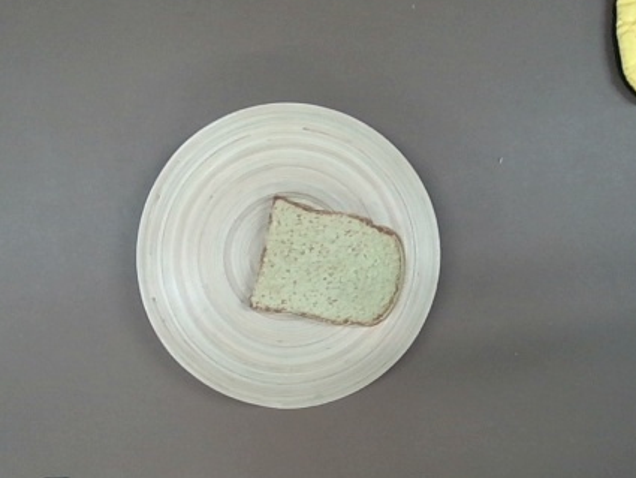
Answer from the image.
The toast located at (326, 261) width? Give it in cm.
around 14.3 cm
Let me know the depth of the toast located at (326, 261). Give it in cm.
around 58.6 cm
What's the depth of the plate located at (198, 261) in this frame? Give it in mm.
around 604 mm
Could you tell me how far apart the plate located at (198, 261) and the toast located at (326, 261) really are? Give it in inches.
around 5.3 in
